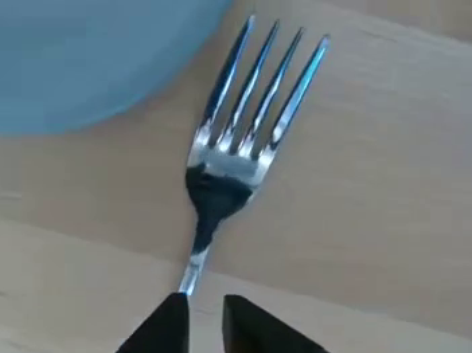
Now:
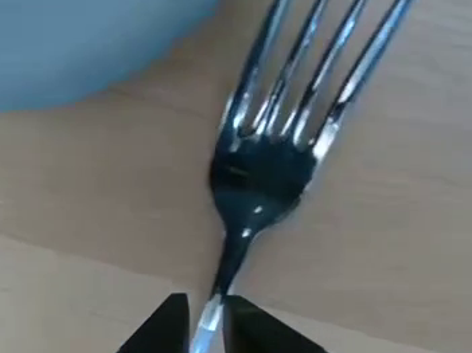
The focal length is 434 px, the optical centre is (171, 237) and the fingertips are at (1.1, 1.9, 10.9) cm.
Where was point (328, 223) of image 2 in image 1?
[276, 212]
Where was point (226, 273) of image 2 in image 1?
[199, 250]
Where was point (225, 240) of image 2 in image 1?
[197, 226]
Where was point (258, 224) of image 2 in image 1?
[222, 214]
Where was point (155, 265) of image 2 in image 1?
[142, 244]
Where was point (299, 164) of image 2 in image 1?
[251, 170]
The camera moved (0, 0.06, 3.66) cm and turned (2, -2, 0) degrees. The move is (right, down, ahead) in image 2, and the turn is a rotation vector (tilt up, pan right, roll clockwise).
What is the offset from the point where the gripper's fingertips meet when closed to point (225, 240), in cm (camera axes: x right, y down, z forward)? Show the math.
Same point in image 1: (197, 226)
Lens distortion: small
With the camera's turn undone = (197, 226) rotated by (-2, 2, 0) degrees = (212, 241)
Disparity in x = 212 − 225 = -13 px
Pixels from centre = 212 − 171 = 41 px
Depth = (focal length × move right − pixels from centre × move ahead) ÷ disparity = (434 × 0 − 41 × 3.66) ÷ (-13) = (0 − 150.06) ÷ (-13) = -150.06 ÷ (-13) = 11.5 cm
Right of the camera = (x − centre x) × depth ÷ focal length = (225 − 171) × 11.5 ÷ 434 = 1.4 cm
Down from the camera = (y − centre y) × depth ÷ focal length = (240 − 237) × 11.5 ÷ 434 = 0.1 cm
Offset = (right, down, depth) − fingertips = (1.4, 0.1, 11.5) − (1.1, 1.9, 10.9) = (0.3, -1.8, 0.6) cm
Between the fingers? maybe
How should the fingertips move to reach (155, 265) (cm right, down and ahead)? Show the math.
Same point in image 1: (142, 244)
Lens distortion: small
With the camera's turn undone = (142, 244) rotated by (-2, 2, 0) degrees = (157, 259)
Disparity in y = 259 − 265 = -6 px, too small to triangulate
Depth ≈ 11.8 cm
Right of the camera = (x − centre x) × depth ÷ focal length = (155 − 171) × 11.8 ÷ 434 = -0.4 cm
Down from the camera = (y − centre y) × depth ÷ focal length = (265 − 237) × 11.8 ÷ 434 = 0.8 cm
Offset = (right, down, depth) − fingertips = (-0.4, 0.8, 11.8) − (1.1, 1.9, 10.9) = (-1.5, -1.1, 0.9) cm
Between the fingers? maybe
